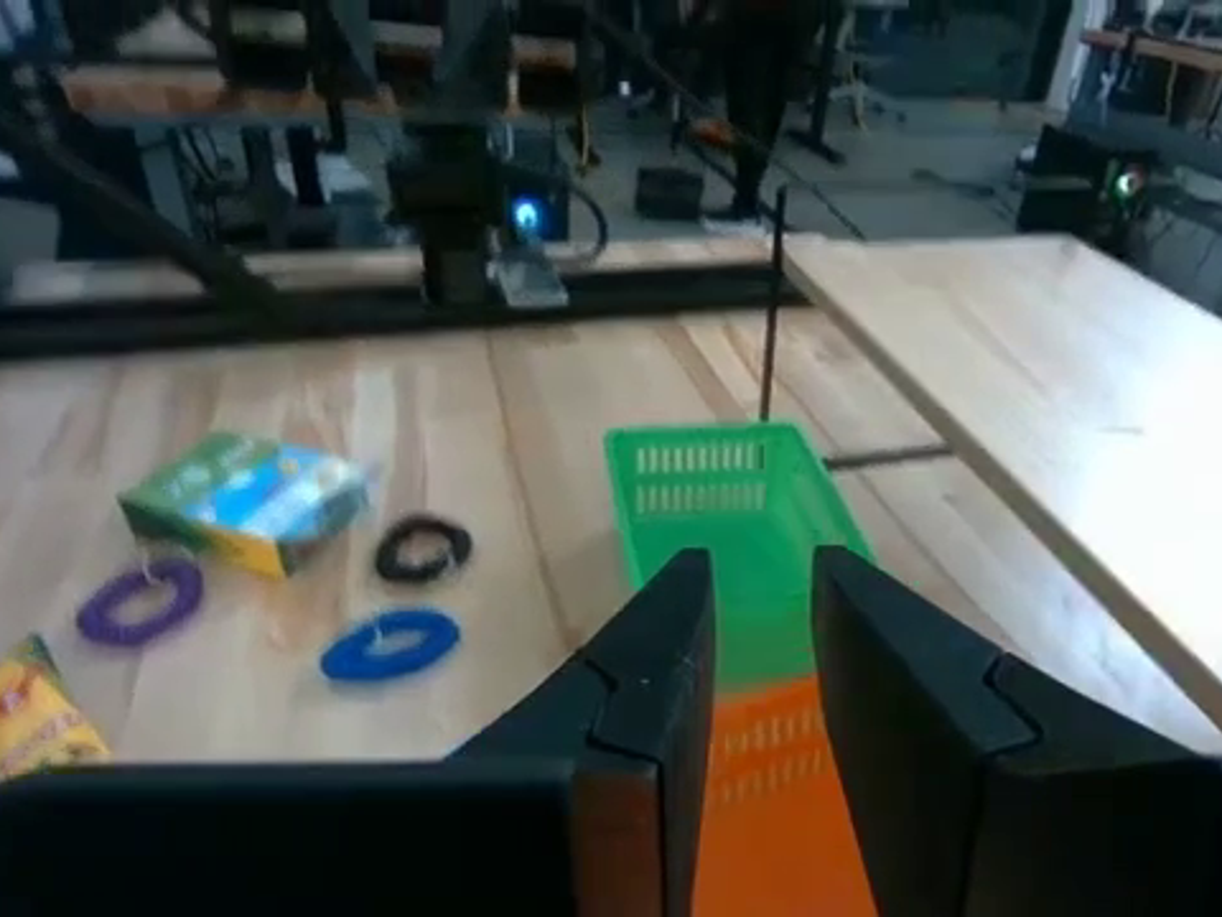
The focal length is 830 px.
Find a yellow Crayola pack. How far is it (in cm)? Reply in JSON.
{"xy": [250, 497], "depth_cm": 43.4}
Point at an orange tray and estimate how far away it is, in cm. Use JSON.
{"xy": [782, 867], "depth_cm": 31.0}
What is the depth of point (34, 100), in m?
1.37
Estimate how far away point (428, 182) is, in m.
0.59
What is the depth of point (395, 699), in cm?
36.8
